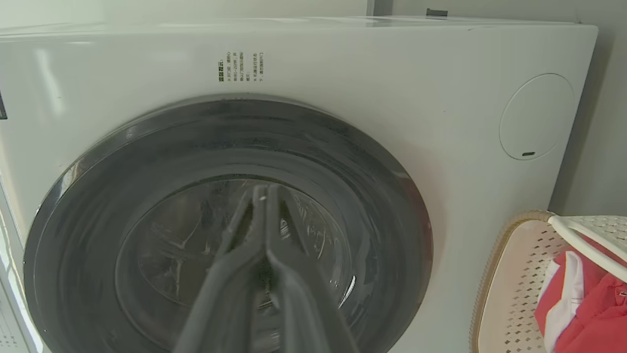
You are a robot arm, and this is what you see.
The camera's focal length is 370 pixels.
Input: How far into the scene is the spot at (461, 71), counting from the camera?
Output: 17.0 inches.
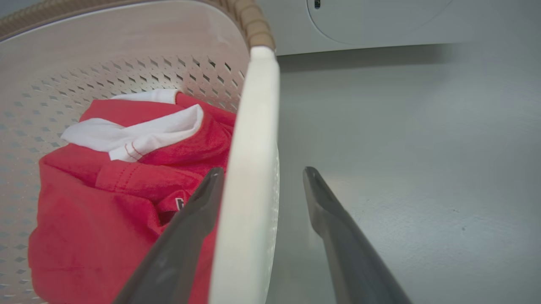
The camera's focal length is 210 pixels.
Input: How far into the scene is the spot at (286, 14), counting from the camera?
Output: 7.2 inches.
